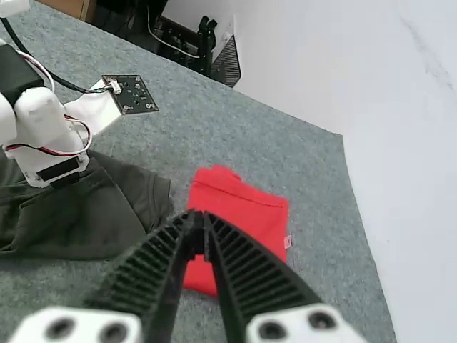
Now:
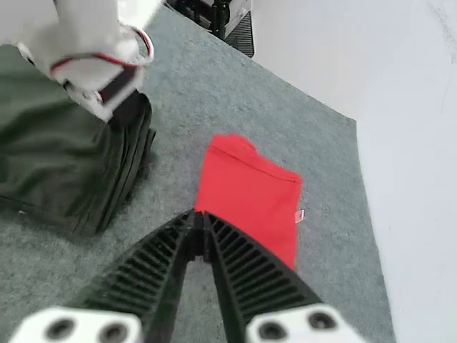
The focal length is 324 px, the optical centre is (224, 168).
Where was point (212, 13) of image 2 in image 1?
[198, 39]
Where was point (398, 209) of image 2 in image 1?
[391, 221]
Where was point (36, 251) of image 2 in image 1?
[28, 307]
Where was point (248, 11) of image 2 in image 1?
[232, 35]
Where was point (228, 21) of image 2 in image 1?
[214, 46]
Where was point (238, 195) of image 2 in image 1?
hidden
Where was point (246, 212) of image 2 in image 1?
hidden
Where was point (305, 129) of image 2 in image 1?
[291, 150]
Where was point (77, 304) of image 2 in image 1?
on the gripper
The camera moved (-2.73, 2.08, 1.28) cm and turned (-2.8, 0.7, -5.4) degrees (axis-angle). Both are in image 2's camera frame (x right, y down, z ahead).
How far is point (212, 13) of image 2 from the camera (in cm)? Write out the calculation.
Match in image 1: (198, 39)
Lens distortion: small
Corrected for the turn = (198, 39) rotated by (2.8, -0.7, 5.4) degrees = (207, 18)
Parallax in x = 207 - 212 = -5 px, too small to triangulate
Depth by eye ≈ 164.4 cm
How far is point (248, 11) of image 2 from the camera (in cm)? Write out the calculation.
Match in image 1: (232, 35)
Lens distortion: small
Corrected for the turn = (232, 35) rotated by (2.8, -0.7, 5.4) degrees = (242, 17)
Parallax in x = 242 - 248 = -6 px, too small to triangulate
Depth by eye ≈ 149.1 cm
